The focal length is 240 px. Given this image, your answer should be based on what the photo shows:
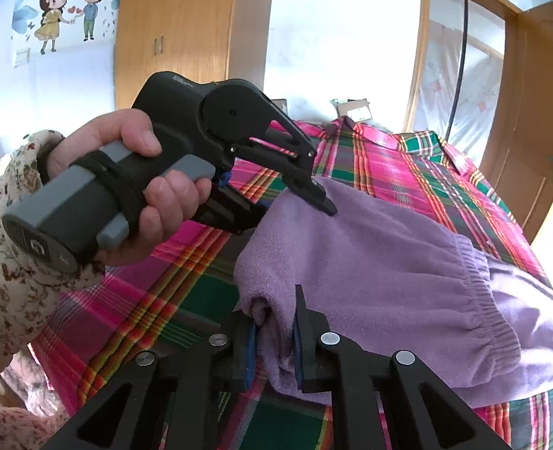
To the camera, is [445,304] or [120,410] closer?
[120,410]

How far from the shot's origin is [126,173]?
0.09 metres

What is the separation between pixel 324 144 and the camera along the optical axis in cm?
51.1

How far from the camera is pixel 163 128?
124 millimetres

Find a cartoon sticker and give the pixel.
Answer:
(65, 13)

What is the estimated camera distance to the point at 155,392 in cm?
5.3

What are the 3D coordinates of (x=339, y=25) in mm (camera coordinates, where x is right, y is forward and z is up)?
(389, 1093, 1242)

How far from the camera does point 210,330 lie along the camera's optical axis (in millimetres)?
144

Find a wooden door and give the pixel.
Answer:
(532, 116)

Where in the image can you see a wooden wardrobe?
[175,30]

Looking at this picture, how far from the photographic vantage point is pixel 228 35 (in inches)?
33.06

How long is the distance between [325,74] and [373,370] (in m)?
1.63

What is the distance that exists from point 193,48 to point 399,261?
123.8 cm

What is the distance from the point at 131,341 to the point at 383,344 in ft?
0.53

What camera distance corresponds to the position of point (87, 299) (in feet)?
0.47

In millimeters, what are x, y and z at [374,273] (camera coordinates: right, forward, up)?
(69, 158, -34)

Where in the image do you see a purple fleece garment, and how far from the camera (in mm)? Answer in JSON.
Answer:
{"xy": [387, 265], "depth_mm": 164}

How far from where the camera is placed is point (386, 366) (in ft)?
0.21

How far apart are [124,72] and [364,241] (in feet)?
5.13

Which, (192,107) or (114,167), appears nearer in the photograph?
(114,167)

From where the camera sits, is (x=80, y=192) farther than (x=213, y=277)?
No
